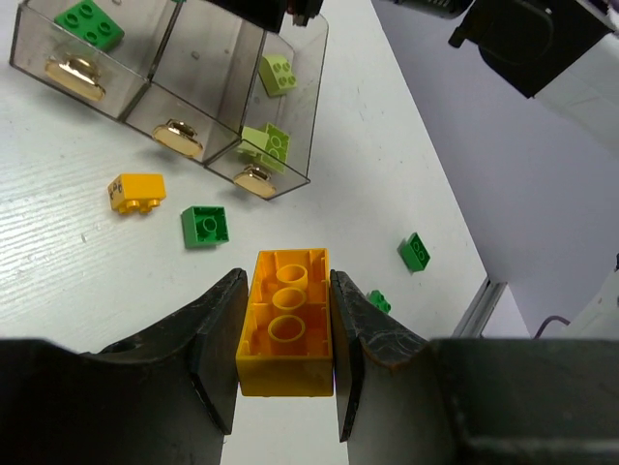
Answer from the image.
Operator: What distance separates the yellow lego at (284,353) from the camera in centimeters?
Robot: 12.6 cm
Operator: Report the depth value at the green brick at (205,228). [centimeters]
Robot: 32.1 cm
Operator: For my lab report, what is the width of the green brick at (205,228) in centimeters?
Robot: 3.6 cm
